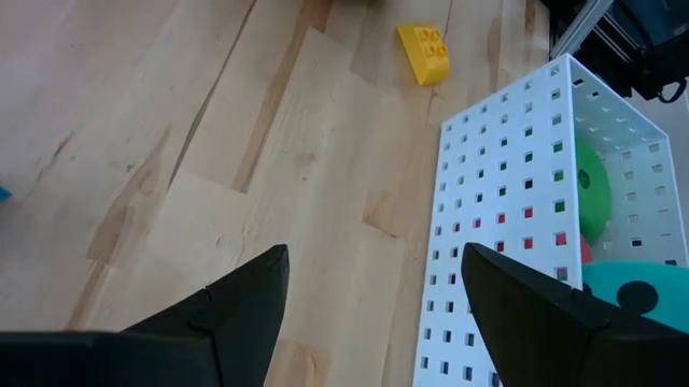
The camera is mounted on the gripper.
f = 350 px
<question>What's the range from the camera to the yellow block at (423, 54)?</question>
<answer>Somewhere near 32.0 cm.</answer>
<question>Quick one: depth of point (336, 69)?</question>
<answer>Estimated at 28.9 cm.</answer>
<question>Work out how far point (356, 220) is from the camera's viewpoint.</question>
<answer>Close to 26.5 cm.</answer>
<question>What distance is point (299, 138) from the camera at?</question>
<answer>It's roughly 25.7 cm from the lens.</answer>
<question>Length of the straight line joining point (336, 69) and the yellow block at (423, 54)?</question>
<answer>Straight line: 8.9 cm.</answer>
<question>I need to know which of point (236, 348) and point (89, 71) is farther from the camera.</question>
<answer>Point (89, 71).</answer>
